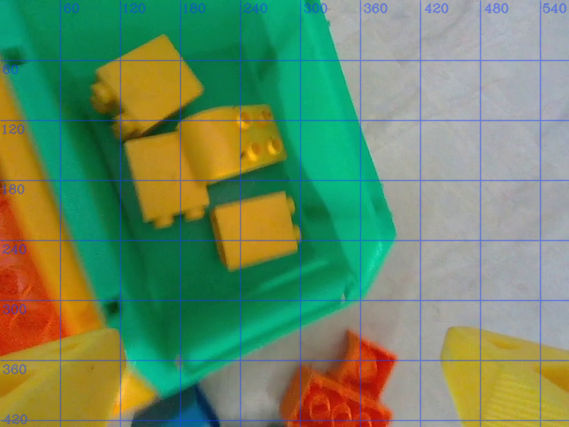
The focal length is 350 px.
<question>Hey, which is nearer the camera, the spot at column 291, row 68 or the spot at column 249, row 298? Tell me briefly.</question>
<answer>the spot at column 291, row 68</answer>
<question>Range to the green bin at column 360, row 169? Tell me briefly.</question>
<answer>I'd say 15.0 centimeters.</answer>
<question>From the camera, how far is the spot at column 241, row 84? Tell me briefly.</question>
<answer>It's roughly 21.3 centimeters from the lens.</answer>
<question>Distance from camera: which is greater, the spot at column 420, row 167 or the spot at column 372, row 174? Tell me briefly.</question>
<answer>My answer is the spot at column 420, row 167.</answer>
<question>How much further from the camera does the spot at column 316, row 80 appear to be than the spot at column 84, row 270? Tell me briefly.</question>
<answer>Estimated 3.3 centimeters.</answer>
